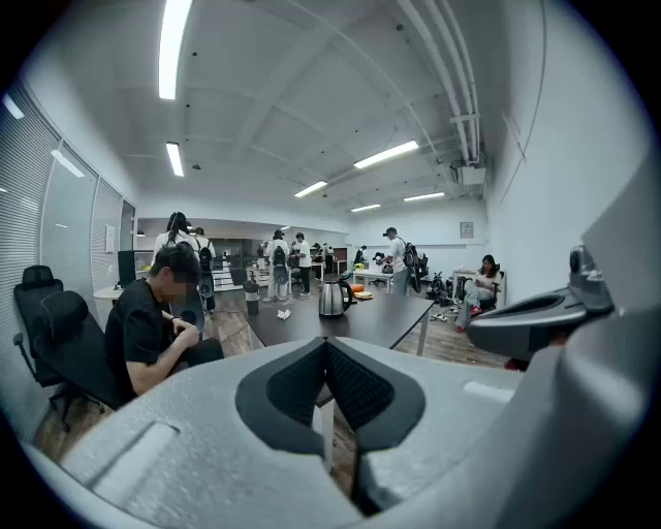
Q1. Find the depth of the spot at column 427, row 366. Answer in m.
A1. 0.055

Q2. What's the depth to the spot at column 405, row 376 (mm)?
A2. 55

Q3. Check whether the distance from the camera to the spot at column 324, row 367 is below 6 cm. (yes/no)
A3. no

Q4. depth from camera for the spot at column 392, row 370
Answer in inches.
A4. 2.3

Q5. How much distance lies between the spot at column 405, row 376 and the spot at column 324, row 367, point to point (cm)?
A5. 6.3

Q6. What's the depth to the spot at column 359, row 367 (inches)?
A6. 2.7

